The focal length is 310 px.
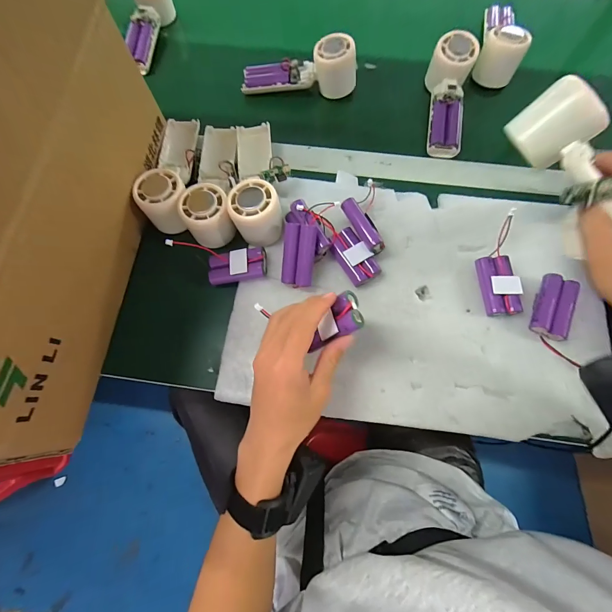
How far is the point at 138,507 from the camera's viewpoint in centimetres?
100.8

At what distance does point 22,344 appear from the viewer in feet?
0.764

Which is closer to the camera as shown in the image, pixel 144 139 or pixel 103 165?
pixel 103 165

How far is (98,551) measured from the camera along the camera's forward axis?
37.01 inches

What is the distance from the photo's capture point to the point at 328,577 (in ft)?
1.022

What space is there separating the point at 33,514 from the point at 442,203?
132.5 cm

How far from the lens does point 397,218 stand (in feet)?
1.256

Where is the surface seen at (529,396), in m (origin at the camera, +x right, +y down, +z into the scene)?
(0.229, 0.093, 0.319)

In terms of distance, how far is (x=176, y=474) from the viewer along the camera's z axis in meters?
1.074

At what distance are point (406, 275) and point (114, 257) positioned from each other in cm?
32.4

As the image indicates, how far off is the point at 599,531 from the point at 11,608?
1.655m

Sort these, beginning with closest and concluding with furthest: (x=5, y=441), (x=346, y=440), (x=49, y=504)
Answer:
(x=5, y=441) → (x=346, y=440) → (x=49, y=504)

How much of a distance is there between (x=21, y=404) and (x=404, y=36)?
0.809 m

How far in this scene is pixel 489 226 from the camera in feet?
1.205

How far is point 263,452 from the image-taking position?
0.857 ft

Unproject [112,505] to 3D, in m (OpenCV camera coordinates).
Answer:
(-0.614, 0.631, 0.983)

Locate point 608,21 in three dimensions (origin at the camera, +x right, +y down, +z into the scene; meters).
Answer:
(0.555, -0.523, 0.570)

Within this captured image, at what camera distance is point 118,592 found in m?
0.924

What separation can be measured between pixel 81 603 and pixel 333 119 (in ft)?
4.593

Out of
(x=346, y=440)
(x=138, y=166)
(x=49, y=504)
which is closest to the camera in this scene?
(x=138, y=166)

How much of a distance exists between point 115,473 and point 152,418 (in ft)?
0.612

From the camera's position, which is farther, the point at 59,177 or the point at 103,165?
the point at 103,165

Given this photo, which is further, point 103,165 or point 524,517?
point 524,517
